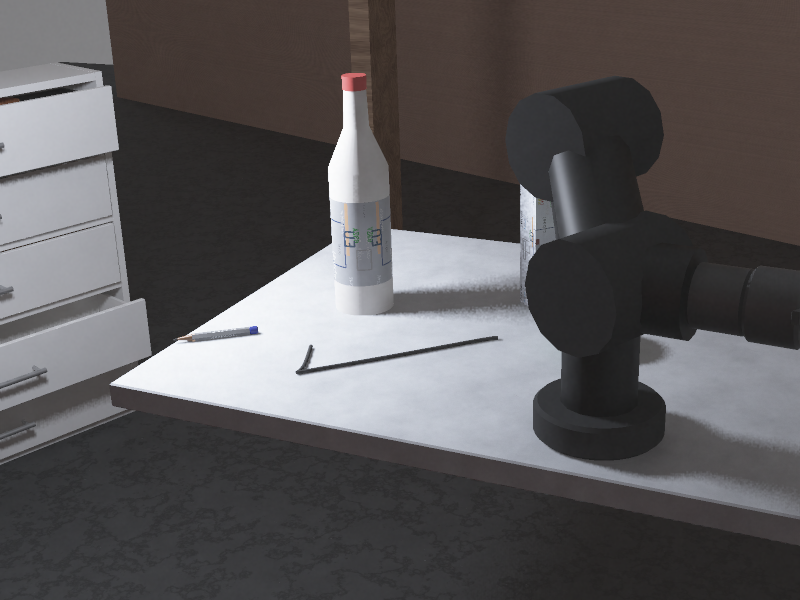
How much extra depth does the point at (340, 281) have over the point at (403, 445)?
a: 0.31 metres
b: 0.55 metres
=> a
Hey, which is nearer the camera, the point at (124, 145) or the bottle at (360, 210)?
a: the point at (124, 145)
b: the bottle at (360, 210)
=> b
need distance the point at (340, 281) to the point at (446, 475)
a: 0.96 metres
b: 1.89 metres
=> a
Depth of the pencil at (219, 334) from the viewer?
a: 1.45 metres
b: 2.41 metres
=> a
From the camera's point of view, is the point at (446, 475) or the point at (366, 288) farther away?
a: the point at (446, 475)
b: the point at (366, 288)
=> a
Of the point at (649, 396) and the point at (137, 120), which lies nearer to the camera?
a: the point at (649, 396)
b: the point at (137, 120)
=> a
Give an estimate of the distance between the pencil at (219, 334) and the bottle at (360, 210).
a: 0.09 metres
b: 0.15 metres
c: 0.23 metres
d: 0.06 metres
=> c
